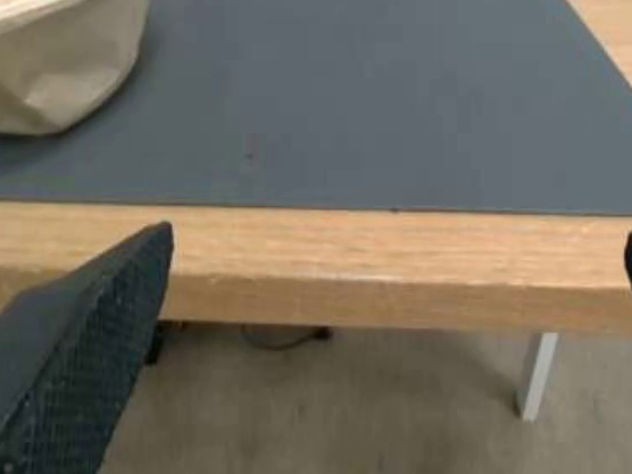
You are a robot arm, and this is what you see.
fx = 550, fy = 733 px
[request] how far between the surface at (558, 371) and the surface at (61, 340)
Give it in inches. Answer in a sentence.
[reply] From the surface at (558, 371) to the surface at (61, 340) it is 48.5 inches.
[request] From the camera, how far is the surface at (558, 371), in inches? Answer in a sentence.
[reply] The surface at (558, 371) appears at a camera distance of 45.6 inches.
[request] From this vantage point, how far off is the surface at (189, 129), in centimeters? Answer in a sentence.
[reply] The surface at (189, 129) appears at a camera distance of 31.2 centimeters.
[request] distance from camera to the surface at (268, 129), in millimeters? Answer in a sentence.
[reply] Relative to the camera, the surface at (268, 129) sits at a depth of 310 millimeters.
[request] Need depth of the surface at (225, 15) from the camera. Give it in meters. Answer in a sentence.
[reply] The estimated depth of the surface at (225, 15) from the camera is 0.434 meters.
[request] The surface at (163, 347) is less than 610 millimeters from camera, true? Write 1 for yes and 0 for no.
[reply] 0
